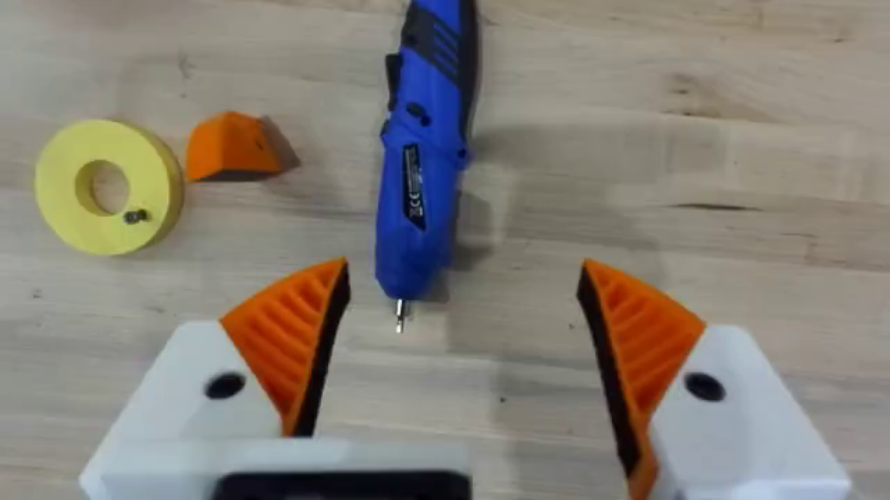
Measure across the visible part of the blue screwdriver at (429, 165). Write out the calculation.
Actual size ≈ 4.9 cm
Edge pixels: (384, 163), (463, 168)
Apparent size = √((463 − 384)² + (168 − 163)²) = 79 px
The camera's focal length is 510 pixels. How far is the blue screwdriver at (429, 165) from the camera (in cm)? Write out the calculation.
Distance = focal length × actual size ÷ apparent size = 510 × 4.9 ÷ 79 = 31.6 cm
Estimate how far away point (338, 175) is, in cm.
34.8
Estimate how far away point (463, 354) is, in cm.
36.4
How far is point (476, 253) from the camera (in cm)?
35.5
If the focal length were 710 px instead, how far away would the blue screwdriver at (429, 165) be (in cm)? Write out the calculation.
Distance = focal length × actual size ÷ apparent size = 710 × 4.9 ÷ 79 = 44.0 cm
